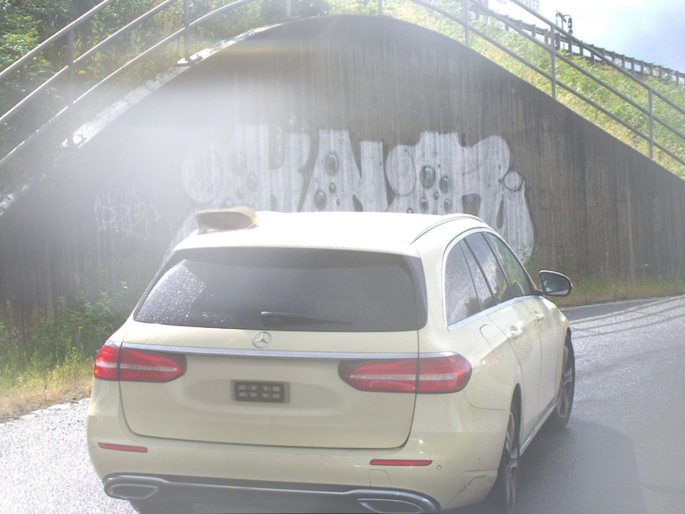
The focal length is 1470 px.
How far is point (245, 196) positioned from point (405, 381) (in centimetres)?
1112

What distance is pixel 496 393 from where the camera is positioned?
243 inches

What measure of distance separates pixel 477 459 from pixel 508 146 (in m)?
15.1

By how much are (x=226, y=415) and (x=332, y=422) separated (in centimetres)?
44

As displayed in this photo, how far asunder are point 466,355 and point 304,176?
1171 centimetres

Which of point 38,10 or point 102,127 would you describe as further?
point 38,10

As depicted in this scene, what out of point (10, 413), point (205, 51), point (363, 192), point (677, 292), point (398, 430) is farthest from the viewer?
point (677, 292)

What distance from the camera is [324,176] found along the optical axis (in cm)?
1786

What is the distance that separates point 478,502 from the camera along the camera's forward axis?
19.7ft

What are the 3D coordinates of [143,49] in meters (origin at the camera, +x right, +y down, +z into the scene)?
(-2.38, -2.46, 17.49)

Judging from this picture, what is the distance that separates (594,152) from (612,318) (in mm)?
5530

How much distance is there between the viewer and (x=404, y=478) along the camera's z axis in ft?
19.0

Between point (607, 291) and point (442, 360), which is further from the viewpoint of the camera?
point (607, 291)

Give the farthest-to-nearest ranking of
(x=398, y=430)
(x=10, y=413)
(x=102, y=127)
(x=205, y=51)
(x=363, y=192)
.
(x=363, y=192), (x=205, y=51), (x=102, y=127), (x=10, y=413), (x=398, y=430)

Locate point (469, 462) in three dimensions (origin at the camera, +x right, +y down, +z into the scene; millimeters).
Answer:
(500, 805, 5801)

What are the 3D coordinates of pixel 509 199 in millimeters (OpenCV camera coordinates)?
(2344, -796, 20596)

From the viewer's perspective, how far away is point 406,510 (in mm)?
5681

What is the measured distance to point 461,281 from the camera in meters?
6.38

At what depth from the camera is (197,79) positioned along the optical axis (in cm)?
1625

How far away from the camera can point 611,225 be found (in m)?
22.0

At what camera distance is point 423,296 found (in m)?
6.09

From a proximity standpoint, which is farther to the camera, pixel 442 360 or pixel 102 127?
pixel 102 127

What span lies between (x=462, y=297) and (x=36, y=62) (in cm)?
964
